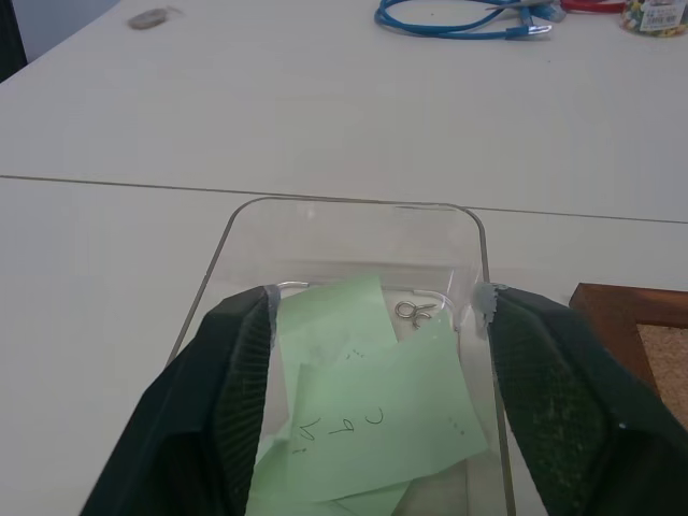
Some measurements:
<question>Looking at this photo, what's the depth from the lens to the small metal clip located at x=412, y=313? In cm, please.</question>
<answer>About 20.4 centimeters</answer>
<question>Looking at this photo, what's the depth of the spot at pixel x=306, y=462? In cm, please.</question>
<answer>About 15.6 centimeters</answer>
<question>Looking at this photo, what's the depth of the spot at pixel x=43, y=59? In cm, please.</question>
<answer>About 46.1 centimeters</answer>
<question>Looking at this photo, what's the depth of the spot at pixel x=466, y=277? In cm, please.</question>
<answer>About 21.9 centimeters</answer>
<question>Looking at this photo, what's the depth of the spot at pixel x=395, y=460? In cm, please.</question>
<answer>About 15.6 centimeters</answer>
